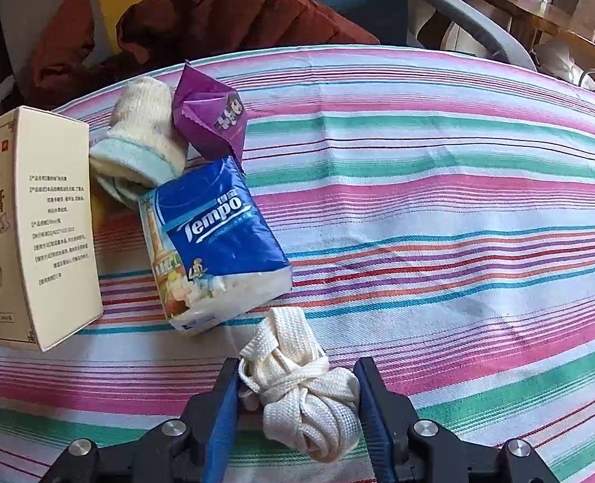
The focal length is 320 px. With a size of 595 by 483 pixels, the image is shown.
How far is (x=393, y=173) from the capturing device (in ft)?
0.574

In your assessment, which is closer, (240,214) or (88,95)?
(240,214)

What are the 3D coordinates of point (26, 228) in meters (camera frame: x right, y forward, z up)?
(-0.099, 0.087, 0.008)

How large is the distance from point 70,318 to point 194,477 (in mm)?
91

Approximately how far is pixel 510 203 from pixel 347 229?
0.104 meters

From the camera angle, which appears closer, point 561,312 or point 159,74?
point 561,312

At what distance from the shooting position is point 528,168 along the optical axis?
0.177 m

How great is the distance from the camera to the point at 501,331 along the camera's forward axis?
0.122m

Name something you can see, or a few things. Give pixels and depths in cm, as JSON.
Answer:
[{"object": "blue Tempo tissue pack", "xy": [216, 241], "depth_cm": 12.5}, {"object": "rolled cream-green sock", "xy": [140, 147], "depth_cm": 14.0}, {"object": "striped tablecloth", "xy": [457, 231], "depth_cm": 15.2}, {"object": "cream-gold carton", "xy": [30, 231], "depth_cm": 8.9}, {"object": "purple packet", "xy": [211, 113], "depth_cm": 15.2}]

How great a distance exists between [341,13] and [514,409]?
0.824 metres

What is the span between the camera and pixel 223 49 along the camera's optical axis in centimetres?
37.9

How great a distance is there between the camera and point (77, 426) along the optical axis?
0.345 ft

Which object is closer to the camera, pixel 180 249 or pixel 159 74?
pixel 180 249

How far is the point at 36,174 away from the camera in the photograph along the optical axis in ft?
0.299

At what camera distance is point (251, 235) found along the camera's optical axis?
12.6 cm

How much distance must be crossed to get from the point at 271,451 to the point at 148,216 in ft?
0.376

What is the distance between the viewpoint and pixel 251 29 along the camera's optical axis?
0.364 meters

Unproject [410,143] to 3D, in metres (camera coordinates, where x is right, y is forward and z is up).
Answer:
(0.071, 0.189, 0.063)
